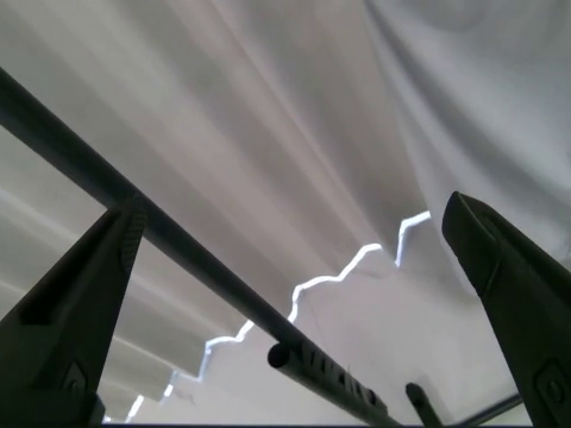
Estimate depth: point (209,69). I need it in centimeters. 78.9
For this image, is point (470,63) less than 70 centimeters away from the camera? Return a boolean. true
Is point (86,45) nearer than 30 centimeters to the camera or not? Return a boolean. false
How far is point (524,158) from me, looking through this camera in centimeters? 41.0
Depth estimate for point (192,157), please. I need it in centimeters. 89.7
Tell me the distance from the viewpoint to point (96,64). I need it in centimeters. 72.3
